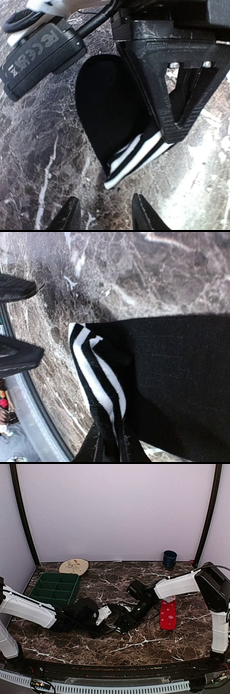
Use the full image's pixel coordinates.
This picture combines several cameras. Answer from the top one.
Operator: how far to the black sock seen at (106, 110) from the fingertips
Robot: The black sock seen at (106, 110) is 7.8cm away.
